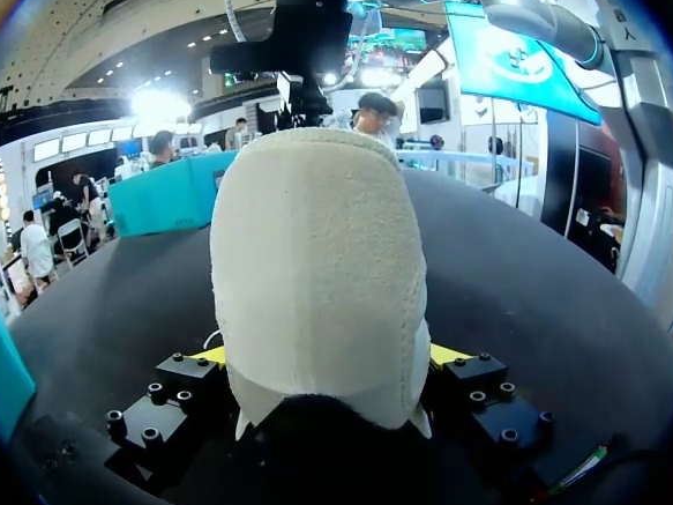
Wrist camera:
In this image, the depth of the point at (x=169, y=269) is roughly 27cm.
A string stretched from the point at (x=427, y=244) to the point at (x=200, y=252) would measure 31cm.
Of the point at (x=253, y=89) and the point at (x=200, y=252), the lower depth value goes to the point at (x=200, y=252).
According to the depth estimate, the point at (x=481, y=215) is 38cm from the camera.
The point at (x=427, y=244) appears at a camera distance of 29cm.
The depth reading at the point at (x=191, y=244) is 35cm.
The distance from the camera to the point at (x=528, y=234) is 30cm.
